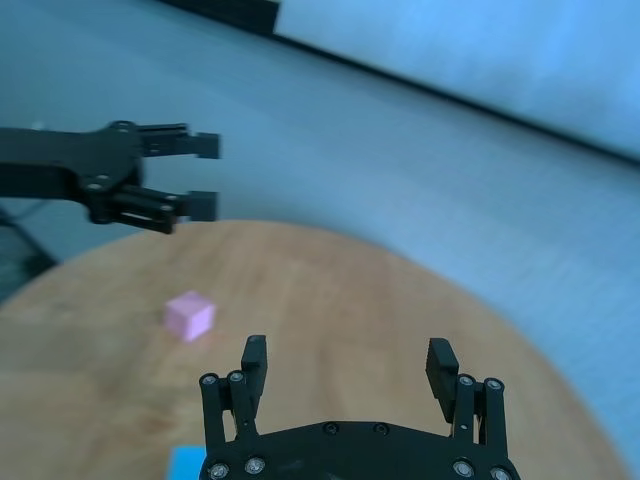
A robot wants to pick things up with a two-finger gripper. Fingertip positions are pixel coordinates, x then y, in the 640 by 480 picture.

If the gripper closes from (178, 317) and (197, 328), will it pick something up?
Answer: No

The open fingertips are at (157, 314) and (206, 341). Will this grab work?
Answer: Yes

